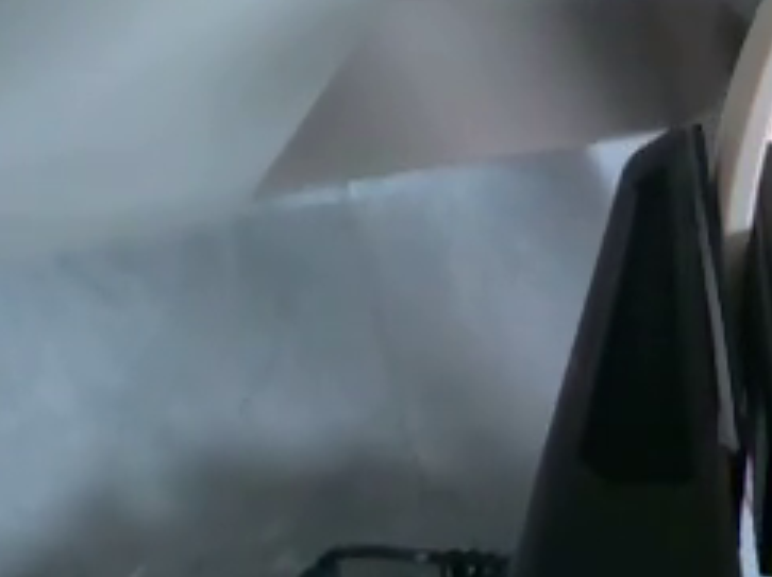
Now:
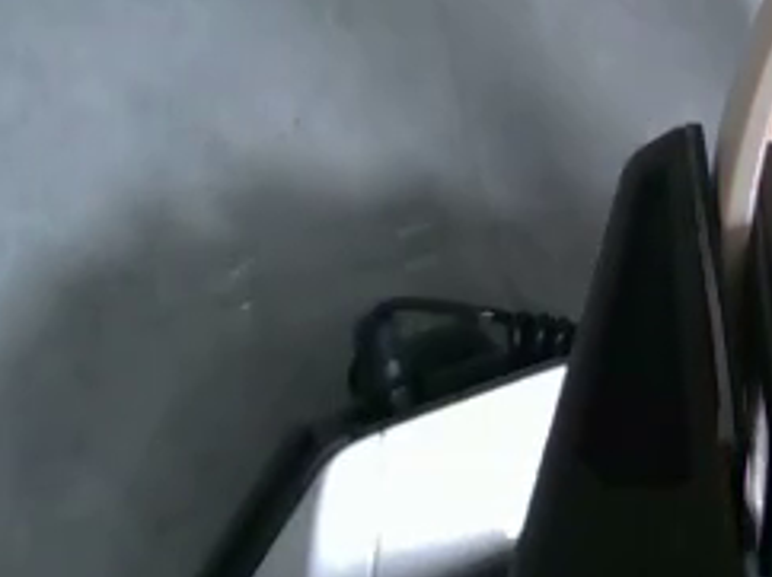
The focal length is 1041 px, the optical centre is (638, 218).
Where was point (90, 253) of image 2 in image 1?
[43, 545]
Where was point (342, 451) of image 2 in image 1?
out of view
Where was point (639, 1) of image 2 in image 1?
[547, 278]
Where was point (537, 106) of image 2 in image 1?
[461, 377]
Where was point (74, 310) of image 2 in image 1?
out of view
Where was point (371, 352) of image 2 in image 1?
out of view
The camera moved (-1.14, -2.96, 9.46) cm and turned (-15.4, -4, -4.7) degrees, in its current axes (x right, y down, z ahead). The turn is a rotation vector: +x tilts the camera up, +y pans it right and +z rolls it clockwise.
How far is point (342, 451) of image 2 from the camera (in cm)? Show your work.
Same point in image 1: out of view, so can't triangulate
Depth ~ 49.9 cm
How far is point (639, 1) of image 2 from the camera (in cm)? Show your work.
Same point in image 1: (547, 278)
Lens distortion: small
Without the rotation = (547, 278) rotated by (15.4, 4, 4.7) degrees = (626, -10)
Shift in x = 626 - 639 = -13 px
Pixels from centre = 626 - 638 = -12 px
Depth = (focal length * move right - pixels from centre * move ahead) / shift = (1041 * (-1.14) - (-12) * 9.46) / (-13) = (-1186.74 - (-113.52)) / (-13) = -1073.22 / (-13) = 82.6 cm
